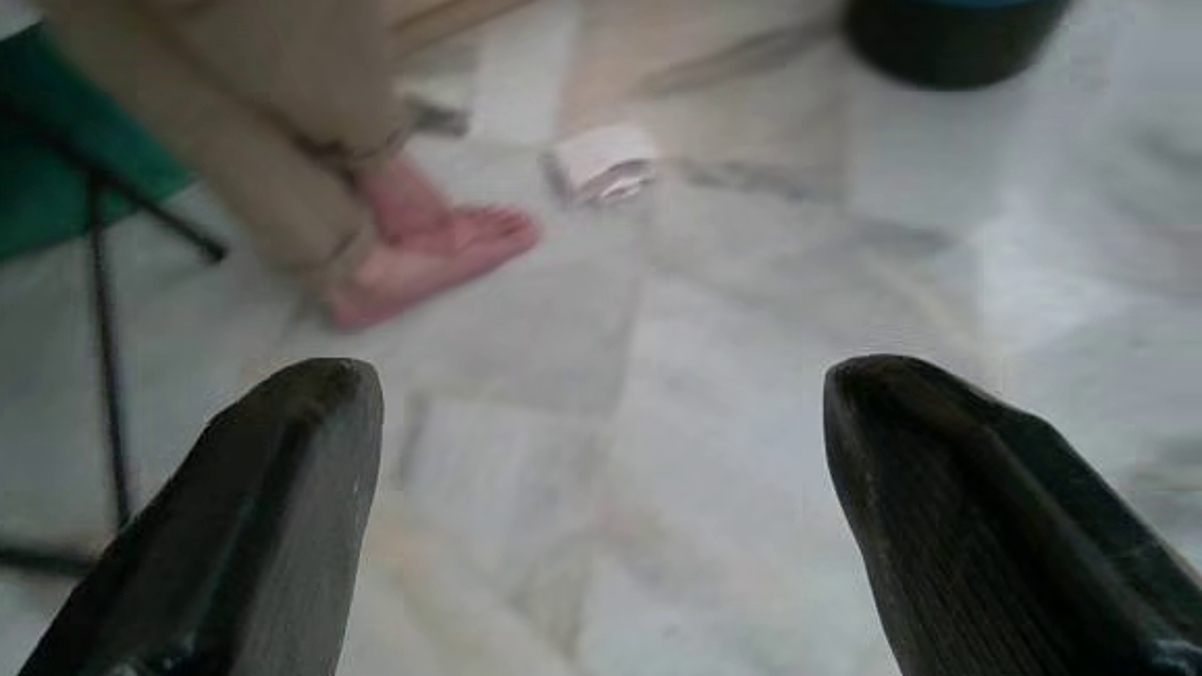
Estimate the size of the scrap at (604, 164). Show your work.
Actual size ≈ 12.1 cm
Opposite edges: (552, 182), (657, 147)
Apparent size = √((657 − 552)² + (182 − 147)²) = 111 px
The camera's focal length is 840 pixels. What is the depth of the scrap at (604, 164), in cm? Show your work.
Distance from the camera = focal length × actual size ÷ apparent size = 840 × 12.1 ÷ 111 = 91.6 cm
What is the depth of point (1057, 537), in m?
0.061
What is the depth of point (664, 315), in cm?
84.2
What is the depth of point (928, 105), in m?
0.914
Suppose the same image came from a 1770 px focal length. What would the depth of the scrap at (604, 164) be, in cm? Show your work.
Distance from the camera = focal length × actual size ÷ apparent size = 1770 × 12.1 ÷ 111 = 192.9 cm
